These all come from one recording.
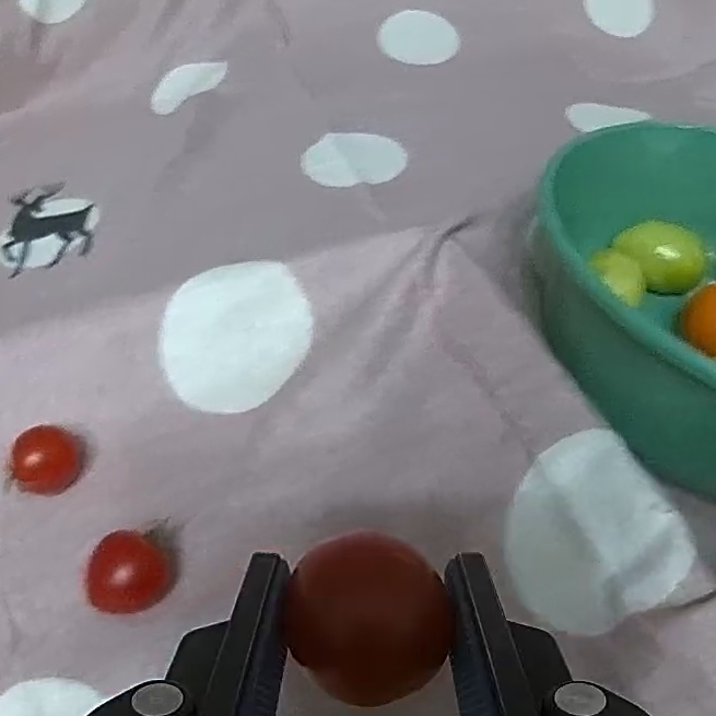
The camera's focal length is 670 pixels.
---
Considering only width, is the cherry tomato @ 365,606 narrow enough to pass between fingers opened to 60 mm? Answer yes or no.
Yes.
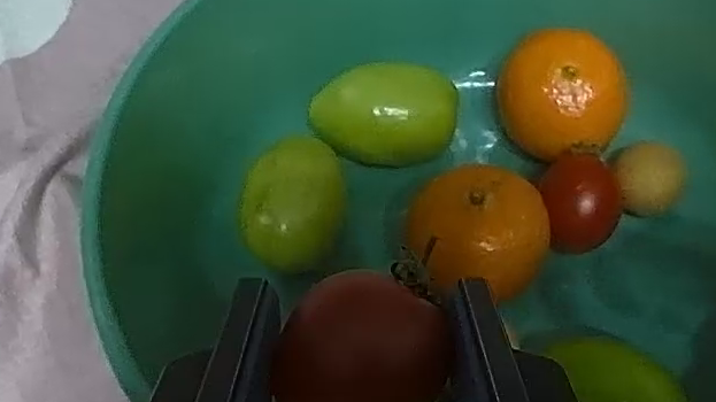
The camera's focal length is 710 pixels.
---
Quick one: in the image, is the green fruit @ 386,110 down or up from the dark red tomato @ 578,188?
up
